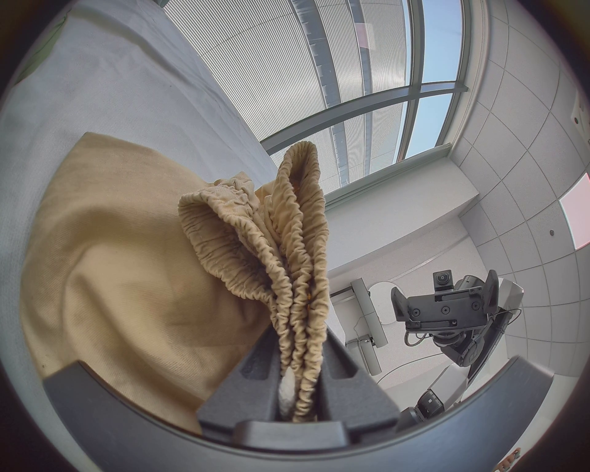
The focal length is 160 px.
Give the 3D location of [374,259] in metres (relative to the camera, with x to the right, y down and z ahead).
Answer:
(1.279, 0.374, 2.373)

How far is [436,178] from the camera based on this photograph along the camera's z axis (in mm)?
1706

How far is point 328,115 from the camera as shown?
1.120 m

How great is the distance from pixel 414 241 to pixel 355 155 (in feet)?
5.749

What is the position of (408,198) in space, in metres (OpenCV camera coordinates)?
(1.496, -0.501, 1.791)

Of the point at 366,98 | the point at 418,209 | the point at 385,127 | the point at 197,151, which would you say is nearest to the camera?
the point at 197,151

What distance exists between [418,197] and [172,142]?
2.436m

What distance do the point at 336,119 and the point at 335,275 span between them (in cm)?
203.0

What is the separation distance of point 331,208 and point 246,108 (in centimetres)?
149.2

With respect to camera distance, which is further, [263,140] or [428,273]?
[428,273]

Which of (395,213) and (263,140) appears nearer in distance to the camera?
(263,140)

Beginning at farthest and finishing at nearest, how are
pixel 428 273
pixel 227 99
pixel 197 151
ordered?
pixel 428 273, pixel 227 99, pixel 197 151

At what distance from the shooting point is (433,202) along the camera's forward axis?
167.6 centimetres

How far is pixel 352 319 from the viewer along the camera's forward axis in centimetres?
230.9

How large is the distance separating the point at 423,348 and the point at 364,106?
10.974ft

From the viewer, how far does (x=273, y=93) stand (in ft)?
2.915

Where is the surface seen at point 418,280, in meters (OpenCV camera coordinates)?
(1.987, 0.717, 2.110)

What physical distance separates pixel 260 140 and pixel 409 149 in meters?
2.024

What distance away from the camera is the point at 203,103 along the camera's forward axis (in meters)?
0.331

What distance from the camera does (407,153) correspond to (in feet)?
6.015

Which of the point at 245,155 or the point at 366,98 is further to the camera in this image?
the point at 366,98

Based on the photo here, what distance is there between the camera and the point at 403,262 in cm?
224.8

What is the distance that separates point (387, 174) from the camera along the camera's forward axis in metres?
1.815
